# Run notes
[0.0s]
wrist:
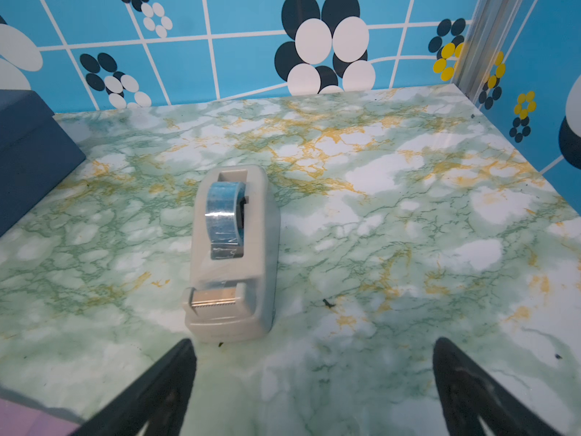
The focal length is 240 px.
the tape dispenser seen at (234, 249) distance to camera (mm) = 170
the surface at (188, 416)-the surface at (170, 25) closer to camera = surface at (188, 416)
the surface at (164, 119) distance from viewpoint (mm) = 361
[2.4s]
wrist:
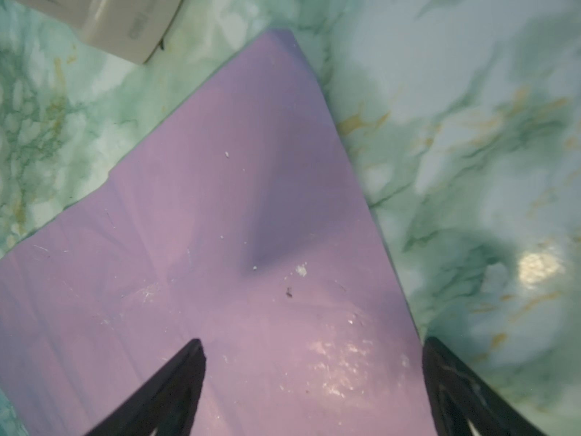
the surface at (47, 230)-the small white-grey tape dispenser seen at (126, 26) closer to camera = small white-grey tape dispenser seen at (126, 26)
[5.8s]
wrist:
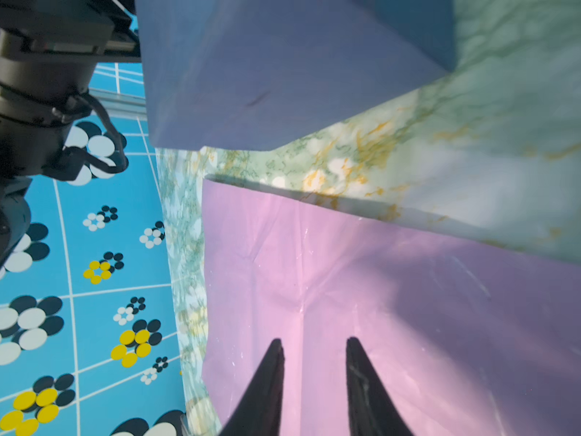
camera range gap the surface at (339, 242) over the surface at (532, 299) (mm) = 64
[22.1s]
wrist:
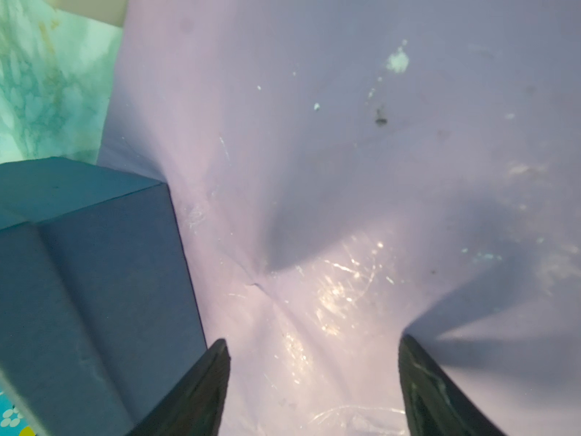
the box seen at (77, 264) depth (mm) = 105
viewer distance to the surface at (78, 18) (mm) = 123
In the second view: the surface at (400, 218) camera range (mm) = 85
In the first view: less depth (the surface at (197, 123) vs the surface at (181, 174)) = surface at (181, 174)
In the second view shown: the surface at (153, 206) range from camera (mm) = 145
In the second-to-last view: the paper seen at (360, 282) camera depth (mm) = 123
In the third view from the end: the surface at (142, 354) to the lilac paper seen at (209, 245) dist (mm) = 112
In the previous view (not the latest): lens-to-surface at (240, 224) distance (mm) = 234
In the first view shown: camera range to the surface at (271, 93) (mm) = 414
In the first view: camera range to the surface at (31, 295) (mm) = 211
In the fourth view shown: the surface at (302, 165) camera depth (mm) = 87
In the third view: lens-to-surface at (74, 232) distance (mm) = 574
